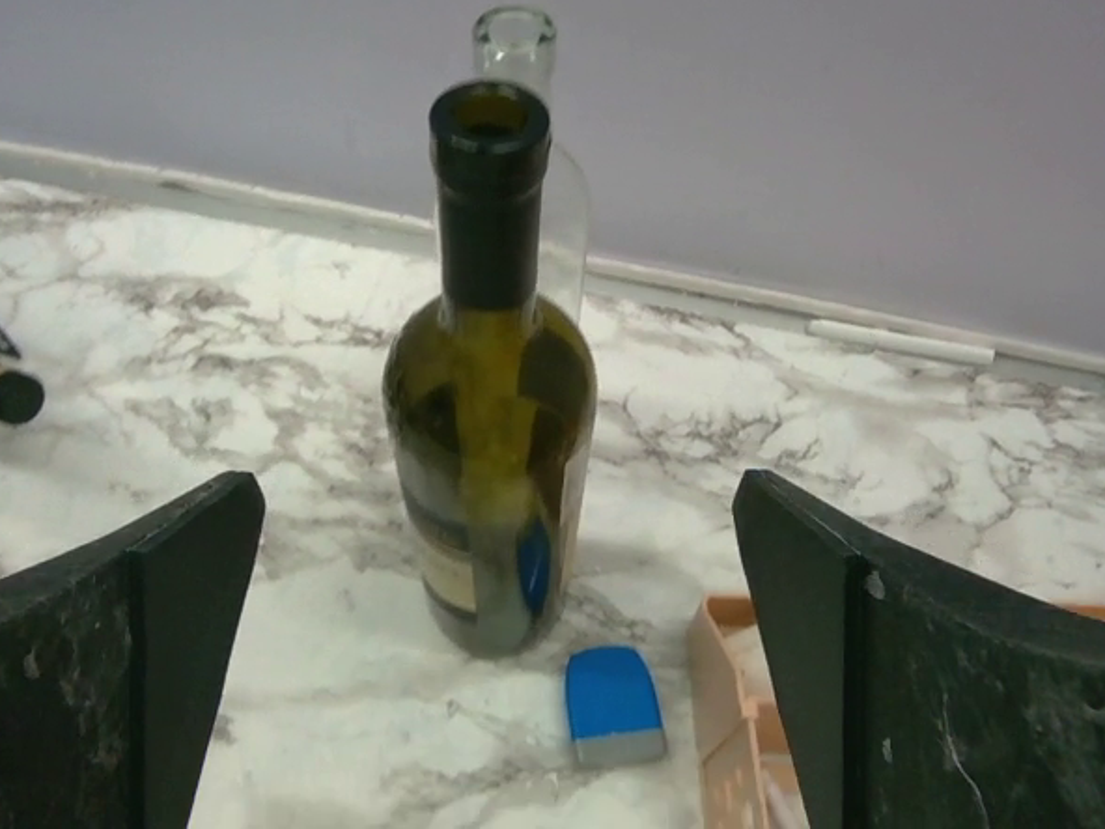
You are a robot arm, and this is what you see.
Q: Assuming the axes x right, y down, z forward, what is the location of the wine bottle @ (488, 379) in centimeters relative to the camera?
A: [-1.3, -0.2, 25.3]
